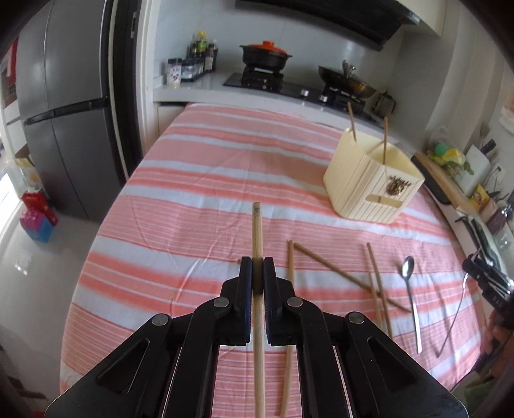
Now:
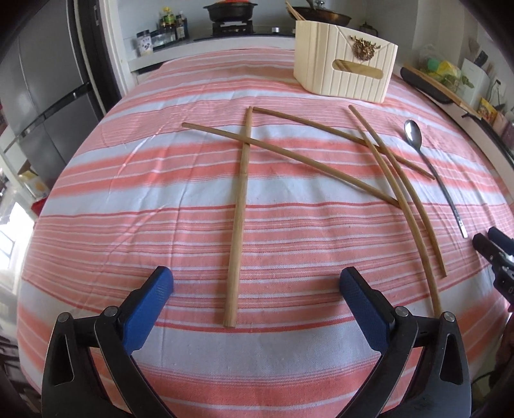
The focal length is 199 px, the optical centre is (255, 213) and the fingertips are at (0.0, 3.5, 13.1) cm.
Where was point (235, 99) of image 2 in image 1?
[276, 221]
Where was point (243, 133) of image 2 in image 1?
[288, 280]
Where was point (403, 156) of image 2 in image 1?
[393, 296]
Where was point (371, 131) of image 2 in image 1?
[377, 272]
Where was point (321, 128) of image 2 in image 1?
[343, 274]
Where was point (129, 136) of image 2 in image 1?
[173, 241]
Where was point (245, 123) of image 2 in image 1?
[288, 264]
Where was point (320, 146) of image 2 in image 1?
[341, 297]
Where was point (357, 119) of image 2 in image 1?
[369, 258]
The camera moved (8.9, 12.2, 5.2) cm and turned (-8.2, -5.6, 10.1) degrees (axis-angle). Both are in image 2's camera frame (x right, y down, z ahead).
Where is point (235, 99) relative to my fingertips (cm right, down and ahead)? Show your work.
Match in image 1: (276, 221)
Lens distortion: too large to triangulate
Depth by eye ≈ 24.7 cm
Right of the camera ≈ -2.8 cm
Down from the camera ≈ -16.0 cm
Offset = (right, down, depth) - fingertips = (-2.8, -16.0, 24.7) - (0.0, 3.5, 13.1) = (-2.8, -19.5, 11.6) cm
If I closed now, would that point be between the fingertips? no
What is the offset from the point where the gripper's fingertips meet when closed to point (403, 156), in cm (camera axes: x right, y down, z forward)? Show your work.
Match in image 1: (393, 296)
Lens distortion: too large to triangulate
Depth by eye ≈ 18.0 cm
Right of the camera ≈ 17.5 cm
Down from the camera ≈ -6.6 cm
Offset = (right, down, depth) - fingertips = (17.5, -6.6, 18.0) - (0.0, 3.5, 13.1) = (17.5, -10.1, 4.9) cm
If I closed now, would that point be between the fingertips? no
